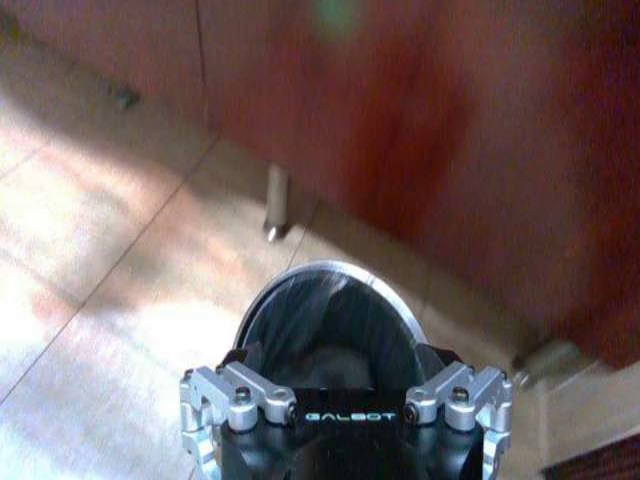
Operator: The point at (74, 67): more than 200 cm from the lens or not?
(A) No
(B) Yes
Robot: A
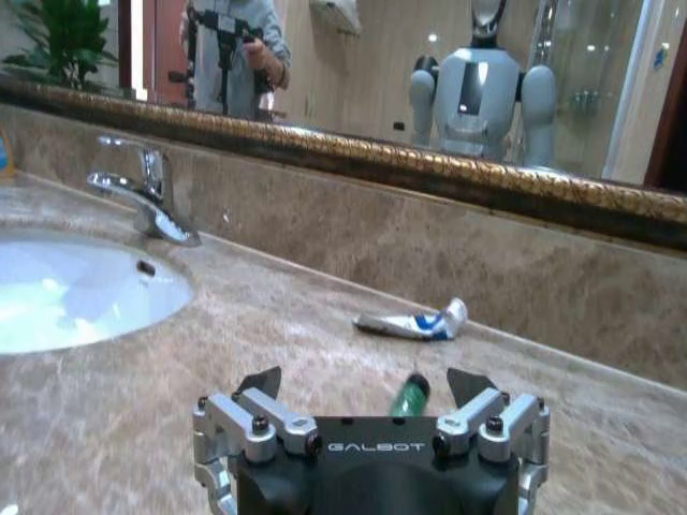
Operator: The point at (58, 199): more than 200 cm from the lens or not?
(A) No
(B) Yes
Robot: A
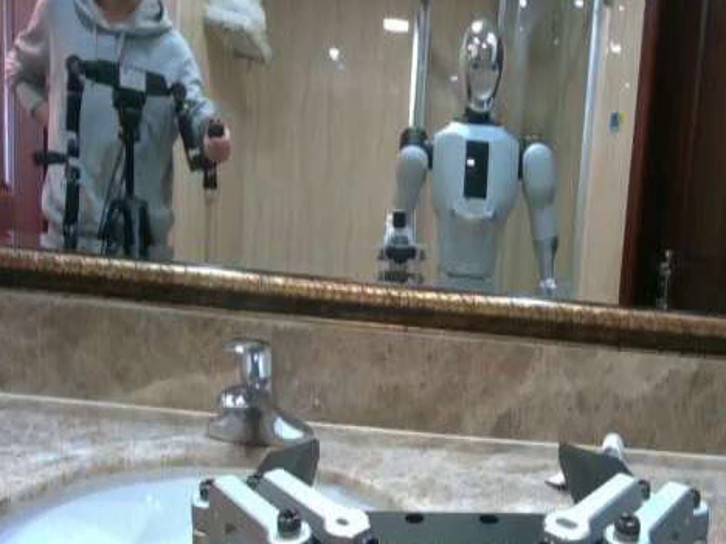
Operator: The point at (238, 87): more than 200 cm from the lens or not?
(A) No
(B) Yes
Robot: B
